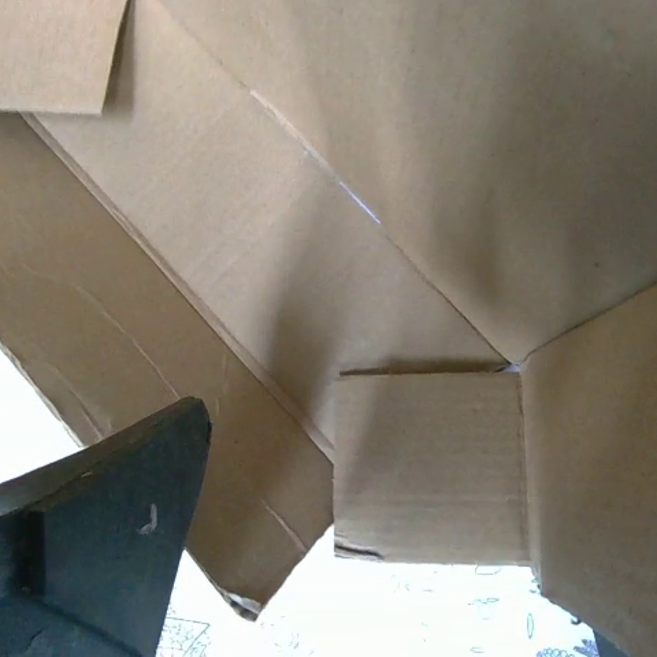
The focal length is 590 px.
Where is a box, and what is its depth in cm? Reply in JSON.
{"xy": [282, 208], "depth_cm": 17.3}
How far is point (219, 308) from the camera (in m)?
0.17
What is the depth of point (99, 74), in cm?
16.8
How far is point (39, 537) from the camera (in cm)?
7.6
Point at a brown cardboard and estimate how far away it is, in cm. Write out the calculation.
Pixel: (427, 457)
Edge pixels: (335, 471), (524, 467)
Apparent span = √((524 − 335)² + (471 − 467)²) = 189 px
True span ≈ 4.9 cm
Depth = focal length × true span ÷ apparent span = 590 × 4.9 ÷ 189 = 15.3 cm
